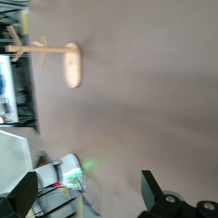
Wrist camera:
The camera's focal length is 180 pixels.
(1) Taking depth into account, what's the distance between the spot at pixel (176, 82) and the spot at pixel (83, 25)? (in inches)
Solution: 19.2 inches
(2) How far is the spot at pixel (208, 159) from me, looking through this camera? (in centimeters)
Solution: 44.6 centimeters
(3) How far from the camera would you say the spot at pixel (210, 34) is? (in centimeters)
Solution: 39.4 centimeters
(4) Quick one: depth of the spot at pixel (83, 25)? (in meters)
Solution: 0.747 meters
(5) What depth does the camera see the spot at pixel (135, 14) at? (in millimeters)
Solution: 536 millimeters
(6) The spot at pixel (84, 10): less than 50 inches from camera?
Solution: Yes
